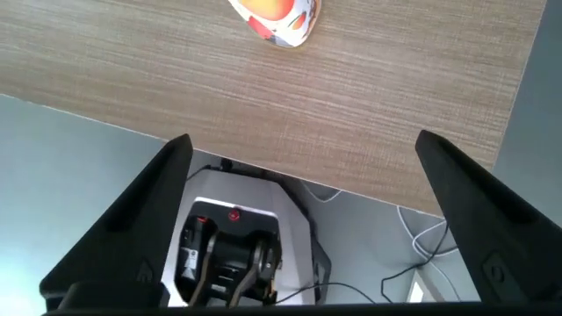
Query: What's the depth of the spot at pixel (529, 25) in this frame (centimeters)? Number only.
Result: 24
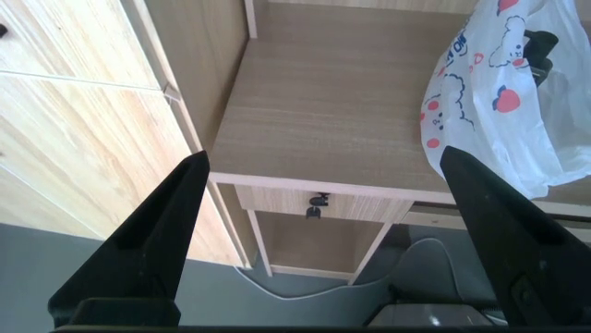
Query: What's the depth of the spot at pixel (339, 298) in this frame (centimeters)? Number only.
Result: 104
